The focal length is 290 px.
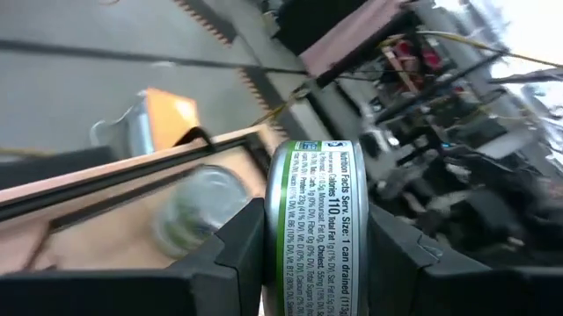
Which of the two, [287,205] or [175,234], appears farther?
[175,234]

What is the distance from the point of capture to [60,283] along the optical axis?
1.36 inches

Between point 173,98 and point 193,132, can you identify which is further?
point 173,98

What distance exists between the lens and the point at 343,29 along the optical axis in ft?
13.04

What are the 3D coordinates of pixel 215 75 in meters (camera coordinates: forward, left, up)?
(2.481, 0.600, 0.748)

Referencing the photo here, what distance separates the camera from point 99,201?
1.500 ft

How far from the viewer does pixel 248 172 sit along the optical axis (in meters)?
0.77

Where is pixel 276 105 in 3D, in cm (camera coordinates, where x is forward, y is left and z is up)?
(299.5, 7.6, 57.6)

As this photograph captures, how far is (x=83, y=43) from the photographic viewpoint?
5.437ft

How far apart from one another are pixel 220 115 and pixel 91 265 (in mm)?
2023

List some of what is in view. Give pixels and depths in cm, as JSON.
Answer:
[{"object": "labelled side wall", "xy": [321, 202], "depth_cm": 8.9}, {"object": "green-and-white label", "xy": [321, 229], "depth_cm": 8.5}]

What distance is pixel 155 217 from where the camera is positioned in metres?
0.34

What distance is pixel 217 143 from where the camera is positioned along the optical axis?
72.3 centimetres

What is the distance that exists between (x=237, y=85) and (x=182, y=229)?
248.9cm

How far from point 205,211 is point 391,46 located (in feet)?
3.26

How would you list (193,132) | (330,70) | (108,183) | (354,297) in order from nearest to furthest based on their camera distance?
(354,297)
(108,183)
(193,132)
(330,70)

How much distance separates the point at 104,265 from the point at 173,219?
0.260 feet

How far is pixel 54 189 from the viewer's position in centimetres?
41.2
